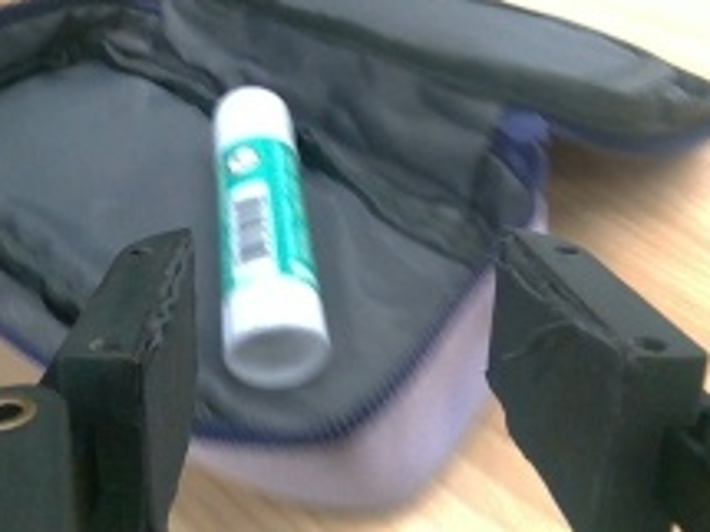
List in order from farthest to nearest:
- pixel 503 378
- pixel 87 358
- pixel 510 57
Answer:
pixel 510 57, pixel 503 378, pixel 87 358

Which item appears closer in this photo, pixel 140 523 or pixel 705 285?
pixel 140 523

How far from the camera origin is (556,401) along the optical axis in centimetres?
8.6

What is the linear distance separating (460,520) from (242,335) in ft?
0.212

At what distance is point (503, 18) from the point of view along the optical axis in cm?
26.7

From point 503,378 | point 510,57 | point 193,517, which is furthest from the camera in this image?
point 510,57

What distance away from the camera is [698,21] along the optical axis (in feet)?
1.036

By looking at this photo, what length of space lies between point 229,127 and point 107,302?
144mm

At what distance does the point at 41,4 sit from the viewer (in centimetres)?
25.3

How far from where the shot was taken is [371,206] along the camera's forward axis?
0.224 meters

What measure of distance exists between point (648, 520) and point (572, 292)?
0.026 metres

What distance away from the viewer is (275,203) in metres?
0.190

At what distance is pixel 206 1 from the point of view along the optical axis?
269mm

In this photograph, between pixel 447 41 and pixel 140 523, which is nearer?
pixel 140 523

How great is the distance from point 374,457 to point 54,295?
0.102m

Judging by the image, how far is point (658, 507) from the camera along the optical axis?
0.080 metres

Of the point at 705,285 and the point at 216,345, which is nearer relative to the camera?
the point at 216,345

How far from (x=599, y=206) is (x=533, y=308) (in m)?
0.159

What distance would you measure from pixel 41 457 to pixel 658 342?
6.0cm

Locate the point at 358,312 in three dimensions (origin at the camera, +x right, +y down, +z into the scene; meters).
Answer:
(0.000, 0.012, 0.194)

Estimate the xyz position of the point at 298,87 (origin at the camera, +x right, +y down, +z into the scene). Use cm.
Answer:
(-2.0, -6.3, 25.1)

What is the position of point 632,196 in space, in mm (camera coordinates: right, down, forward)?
(89, -23, 240)

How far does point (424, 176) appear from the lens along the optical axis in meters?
0.225
